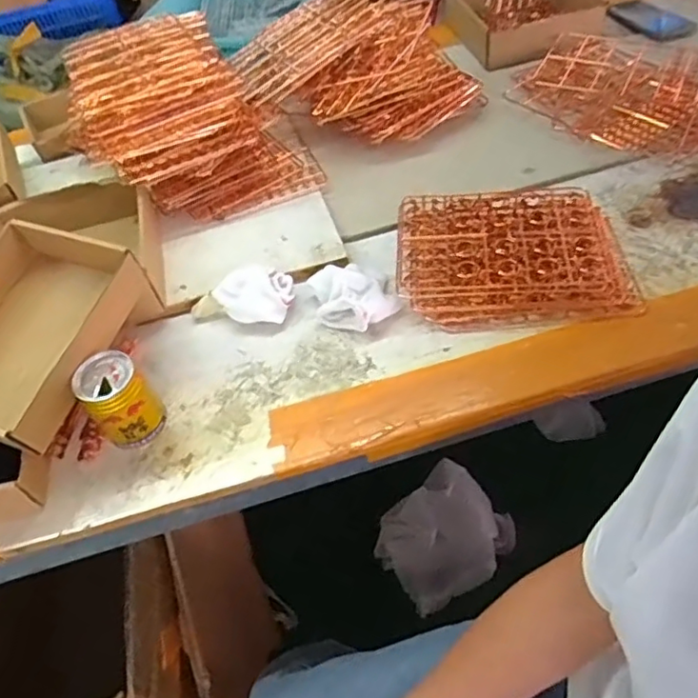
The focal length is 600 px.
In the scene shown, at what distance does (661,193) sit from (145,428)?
66.6 cm

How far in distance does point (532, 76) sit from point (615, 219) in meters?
0.28

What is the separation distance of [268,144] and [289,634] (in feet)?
2.72

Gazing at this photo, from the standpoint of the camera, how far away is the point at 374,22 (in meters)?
0.84

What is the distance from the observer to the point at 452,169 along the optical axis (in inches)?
33.27

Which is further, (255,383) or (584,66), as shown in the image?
(584,66)

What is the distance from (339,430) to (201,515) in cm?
16.8

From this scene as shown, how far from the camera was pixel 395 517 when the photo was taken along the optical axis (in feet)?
3.72

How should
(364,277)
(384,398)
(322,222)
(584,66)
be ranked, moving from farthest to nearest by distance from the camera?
(584,66) → (322,222) → (364,277) → (384,398)

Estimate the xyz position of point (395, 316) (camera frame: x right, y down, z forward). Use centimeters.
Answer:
(5.2, -3.6, 67.9)

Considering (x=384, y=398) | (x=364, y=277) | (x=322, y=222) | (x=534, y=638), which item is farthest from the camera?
(x=322, y=222)

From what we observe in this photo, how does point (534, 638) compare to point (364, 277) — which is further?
point (364, 277)

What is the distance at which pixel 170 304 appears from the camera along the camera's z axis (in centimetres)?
72.6

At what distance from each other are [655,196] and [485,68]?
1.235 feet

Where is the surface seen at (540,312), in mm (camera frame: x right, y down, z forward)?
(207, -39, 654)

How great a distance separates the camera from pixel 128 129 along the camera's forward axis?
72.3cm

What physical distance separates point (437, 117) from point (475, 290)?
314 millimetres

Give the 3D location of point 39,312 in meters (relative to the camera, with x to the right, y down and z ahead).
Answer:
(-0.349, -0.041, 0.681)

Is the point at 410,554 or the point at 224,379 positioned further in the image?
the point at 410,554

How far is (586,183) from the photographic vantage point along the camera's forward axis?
2.561 feet

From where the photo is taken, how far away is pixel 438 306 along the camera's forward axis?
2.180 feet

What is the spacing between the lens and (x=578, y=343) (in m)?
0.64

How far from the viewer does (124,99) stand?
72.4 cm
